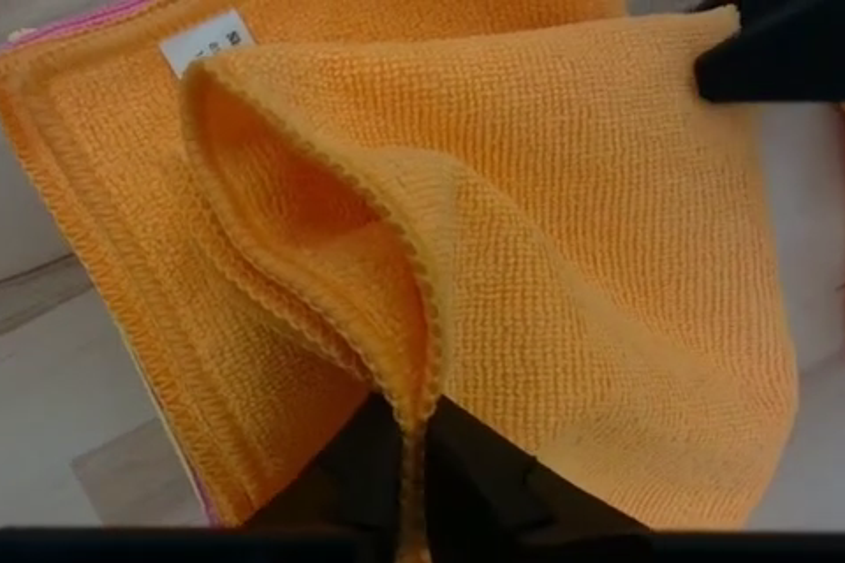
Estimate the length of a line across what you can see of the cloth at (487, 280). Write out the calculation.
True size ≈ 15.9 cm
Edges: (133, 346), (768, 229)
Size in the image = √((768 − 133)² + (346 − 229)²) = 646 px
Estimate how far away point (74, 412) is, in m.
0.16
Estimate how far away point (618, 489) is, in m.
0.14
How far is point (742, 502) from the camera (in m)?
0.15
